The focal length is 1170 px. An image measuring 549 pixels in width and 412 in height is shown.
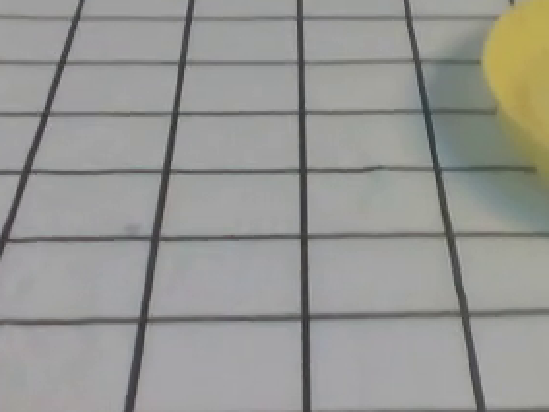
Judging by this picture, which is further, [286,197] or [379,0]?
[379,0]

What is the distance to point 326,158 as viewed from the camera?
1.422 ft

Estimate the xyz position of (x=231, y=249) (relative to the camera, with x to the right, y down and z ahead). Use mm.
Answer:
(-14, 14, 390)

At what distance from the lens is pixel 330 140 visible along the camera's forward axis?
443 mm

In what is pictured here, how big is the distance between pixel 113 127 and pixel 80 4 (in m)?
0.108

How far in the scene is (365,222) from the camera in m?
0.401

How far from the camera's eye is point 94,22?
52.4 cm

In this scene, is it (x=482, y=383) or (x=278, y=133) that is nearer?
(x=482, y=383)

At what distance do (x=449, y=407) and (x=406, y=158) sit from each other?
0.127 m

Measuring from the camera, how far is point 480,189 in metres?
0.415

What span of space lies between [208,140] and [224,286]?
0.087m

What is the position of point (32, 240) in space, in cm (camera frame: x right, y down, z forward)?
(-8.0, 1.1, 39.6)

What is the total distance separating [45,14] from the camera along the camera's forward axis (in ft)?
1.737

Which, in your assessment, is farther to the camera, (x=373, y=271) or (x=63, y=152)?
(x=63, y=152)

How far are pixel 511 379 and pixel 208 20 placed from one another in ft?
0.822

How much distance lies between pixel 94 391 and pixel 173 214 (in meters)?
0.086

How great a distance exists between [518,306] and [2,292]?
161 mm

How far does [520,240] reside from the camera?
1.281 feet

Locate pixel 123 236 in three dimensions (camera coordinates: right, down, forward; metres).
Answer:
(-0.050, 0.010, 0.397)

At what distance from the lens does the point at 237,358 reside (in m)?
0.348

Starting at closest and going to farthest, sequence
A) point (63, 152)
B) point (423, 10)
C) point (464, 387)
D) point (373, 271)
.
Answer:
point (464, 387)
point (373, 271)
point (63, 152)
point (423, 10)

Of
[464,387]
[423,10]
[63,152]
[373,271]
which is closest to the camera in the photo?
[464,387]

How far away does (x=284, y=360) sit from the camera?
346 mm
